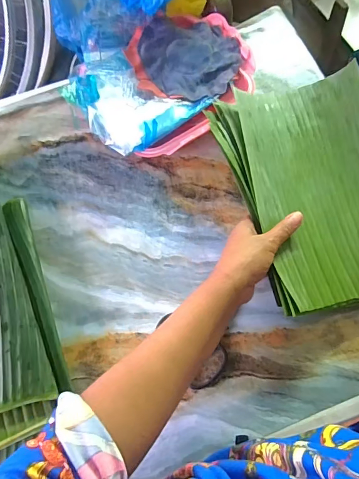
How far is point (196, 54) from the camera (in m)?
0.536
